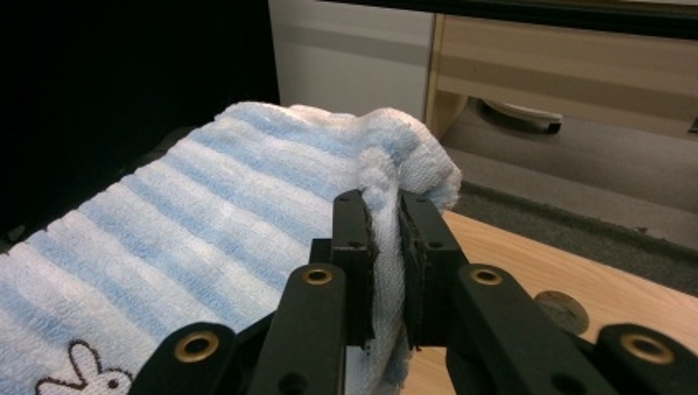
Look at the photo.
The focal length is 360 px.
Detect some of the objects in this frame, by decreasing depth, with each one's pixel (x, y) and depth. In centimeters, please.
white cabinet: [354, 60], 141.4 cm
wooden desk: [609, 295], 35.4 cm

